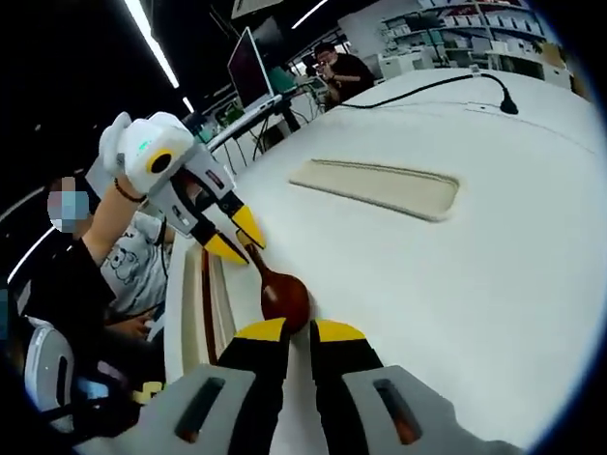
pixel (150,194) camera depth ... 16.7 cm
the monitor seen at (244,64) camera depth ... 46.9 cm
pixel (361,253) camera depth ... 15.0 cm
the bowl seen at (284,296) camera depth ... 13.3 cm
